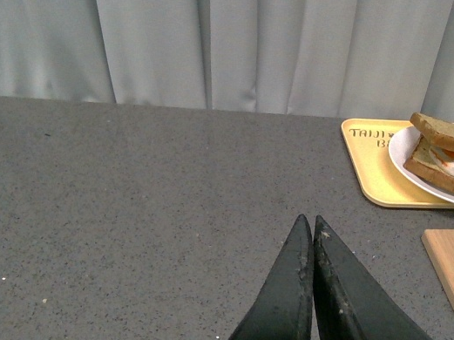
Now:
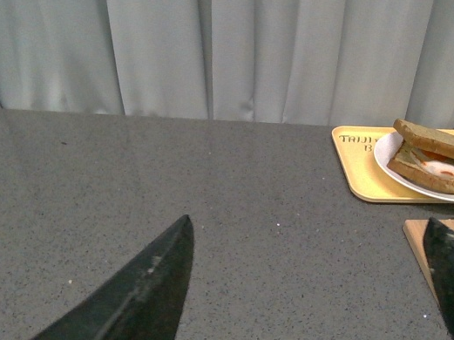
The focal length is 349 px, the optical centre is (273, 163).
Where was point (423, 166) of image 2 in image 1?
[445, 167]
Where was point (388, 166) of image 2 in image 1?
[404, 166]
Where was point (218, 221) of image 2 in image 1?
[215, 228]
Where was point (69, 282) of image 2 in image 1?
[43, 300]
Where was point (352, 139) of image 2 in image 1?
[363, 133]
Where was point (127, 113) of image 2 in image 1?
[118, 101]
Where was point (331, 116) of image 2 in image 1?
[340, 107]
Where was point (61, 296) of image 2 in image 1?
[32, 319]
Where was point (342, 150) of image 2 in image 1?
[352, 146]
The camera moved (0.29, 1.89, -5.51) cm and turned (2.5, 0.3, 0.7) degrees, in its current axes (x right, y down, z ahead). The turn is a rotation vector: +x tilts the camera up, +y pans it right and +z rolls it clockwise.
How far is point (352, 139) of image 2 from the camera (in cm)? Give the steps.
Same point in image 1: (363, 133)
Lens distortion: small
Corrected for the turn = (363, 133) rotated by (-2.5, -0.3, -0.7) degrees = (361, 147)
Disparity in x = 361 - 352 = 9 px, too small to triangulate
Depth: about 69.6 cm
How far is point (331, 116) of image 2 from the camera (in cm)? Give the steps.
Same point in image 1: (340, 107)
Lens distortion: small
Corrected for the turn = (340, 107) rotated by (-2.5, -0.3, -0.7) degrees = (337, 122)
Disparity in x = 337 - 331 = 6 px, too small to triangulate
Depth: about 72.2 cm
